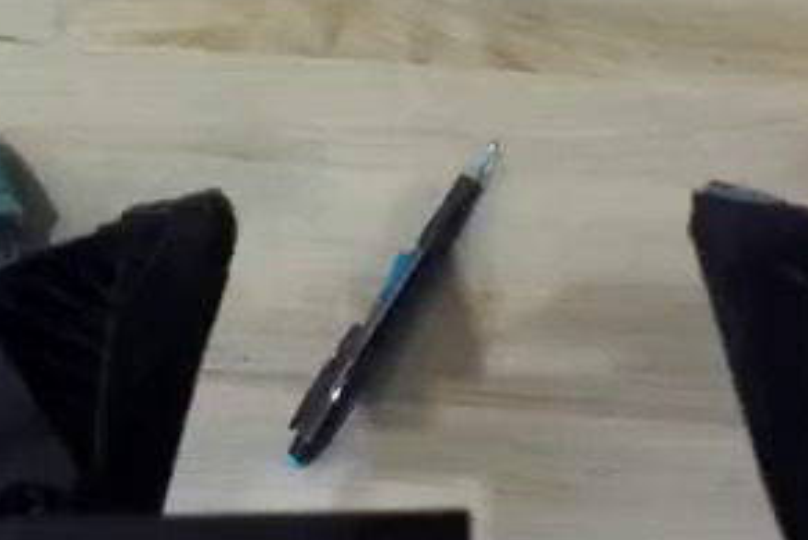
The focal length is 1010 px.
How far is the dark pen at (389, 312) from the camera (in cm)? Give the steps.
True size ~ 14.6 cm
Opposite edges: (291, 460), (500, 147)
Size in pixels = sqrt((500 - 291)**2 + (460 - 147)**2) = 376 px
Depth = focal length * true size / size in pixels = 1010 * 14.6 / 376 = 39.2 cm
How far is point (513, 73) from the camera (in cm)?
42.0
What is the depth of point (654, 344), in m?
0.395
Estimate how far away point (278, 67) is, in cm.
42.4
